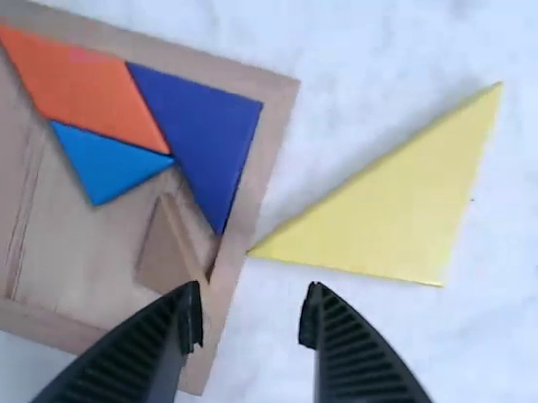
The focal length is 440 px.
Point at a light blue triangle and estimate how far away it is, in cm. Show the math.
Position in the image: (109, 162)
Opposite edges: (92, 204), (112, 140)
Size in pixels = √((112 - 92)² + (204 - 140)²) = 67 px
True size ≈ 2.5 cm
Distance = focal length · true size / size in pixels = 440 · 2.5 / 67 = 16.4 cm
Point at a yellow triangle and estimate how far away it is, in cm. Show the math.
Position in the image: (391, 214)
Opposite edges: (371, 164), (446, 274)
Size in pixels = √((446 - 371)² + (274 - 164)²) = 133 px
True size ≈ 4.6 cm
Distance = focal length · true size / size in pixels = 440 · 4.6 / 133 = 15.2 cm
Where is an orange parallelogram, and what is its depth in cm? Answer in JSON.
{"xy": [79, 86], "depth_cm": 15.2}
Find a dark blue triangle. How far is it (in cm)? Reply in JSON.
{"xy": [205, 136], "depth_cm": 15.0}
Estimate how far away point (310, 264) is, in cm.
15.9
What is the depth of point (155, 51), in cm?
14.7
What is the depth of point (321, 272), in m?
0.163
